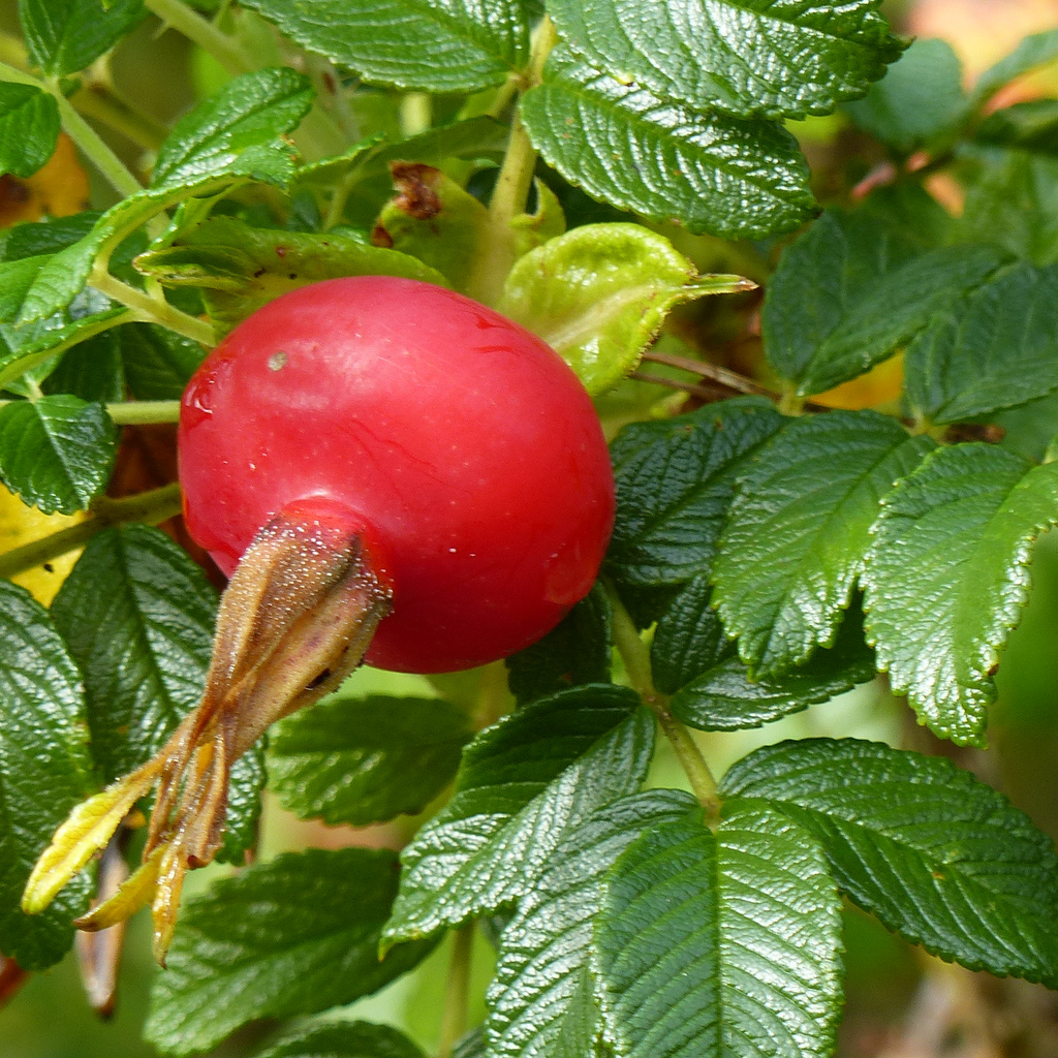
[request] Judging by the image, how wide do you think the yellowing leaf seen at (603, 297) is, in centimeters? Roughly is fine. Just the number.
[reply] 1
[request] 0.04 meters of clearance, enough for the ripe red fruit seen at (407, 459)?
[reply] yes
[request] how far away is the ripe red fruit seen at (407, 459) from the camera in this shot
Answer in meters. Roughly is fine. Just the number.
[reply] 0.12
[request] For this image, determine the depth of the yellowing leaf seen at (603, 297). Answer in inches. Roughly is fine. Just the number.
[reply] 5
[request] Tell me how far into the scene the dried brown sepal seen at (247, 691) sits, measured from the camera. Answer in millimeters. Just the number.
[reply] 119
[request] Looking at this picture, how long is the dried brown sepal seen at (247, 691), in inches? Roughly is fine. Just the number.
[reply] 1
